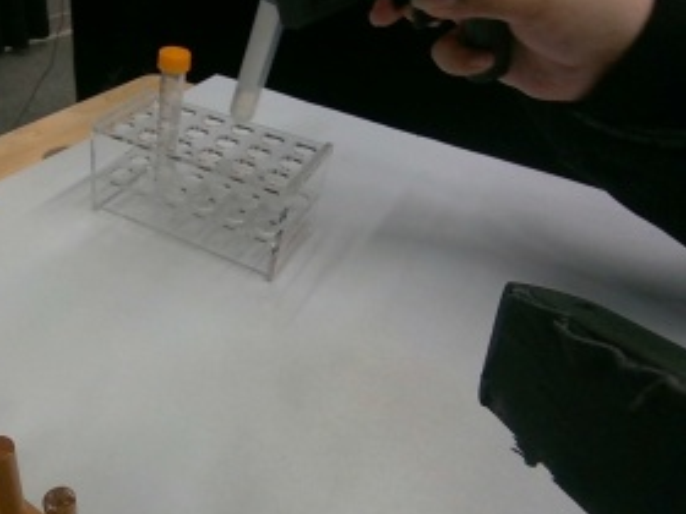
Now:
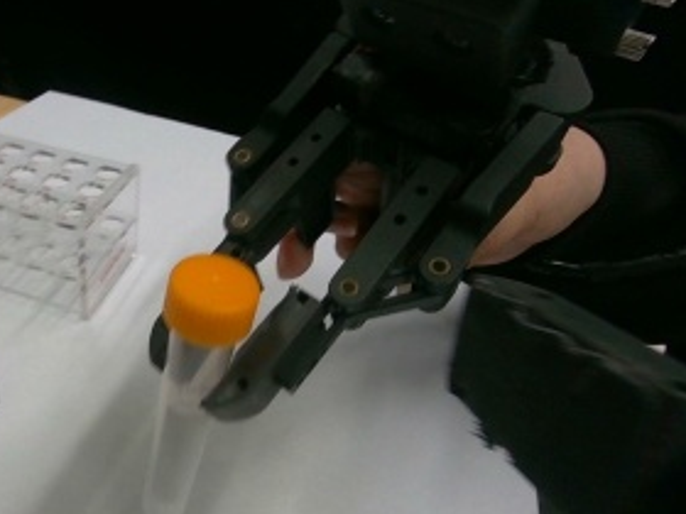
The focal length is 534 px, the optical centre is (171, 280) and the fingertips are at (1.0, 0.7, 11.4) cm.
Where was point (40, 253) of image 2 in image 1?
[235, 215]
